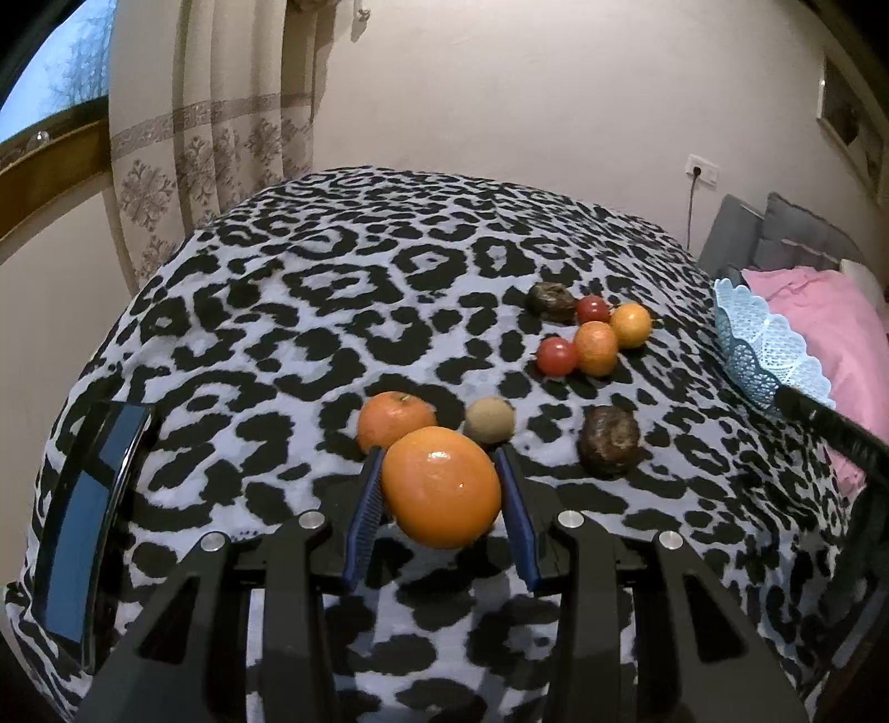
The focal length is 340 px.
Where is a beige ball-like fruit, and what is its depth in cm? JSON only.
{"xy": [489, 415], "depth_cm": 17.6}
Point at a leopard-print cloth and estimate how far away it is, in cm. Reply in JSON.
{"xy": [340, 287], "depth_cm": 26.6}
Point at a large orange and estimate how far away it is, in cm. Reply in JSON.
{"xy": [594, 340], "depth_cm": 21.6}
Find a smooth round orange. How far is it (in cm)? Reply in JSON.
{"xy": [439, 483], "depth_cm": 9.2}
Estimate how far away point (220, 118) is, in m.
0.46
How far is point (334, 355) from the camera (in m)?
0.22
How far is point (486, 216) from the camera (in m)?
0.41
